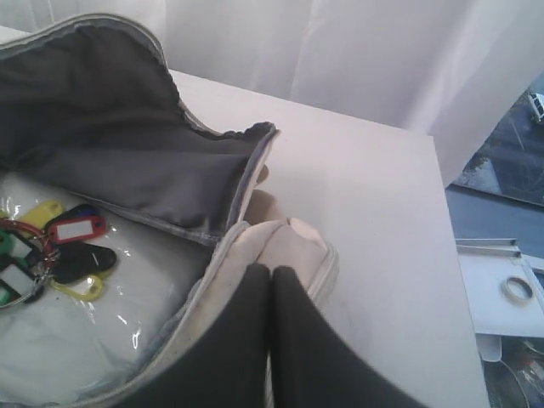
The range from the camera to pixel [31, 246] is 0.38m.
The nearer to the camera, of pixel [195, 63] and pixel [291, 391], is pixel [291, 391].
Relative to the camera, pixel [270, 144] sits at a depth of 0.46m.
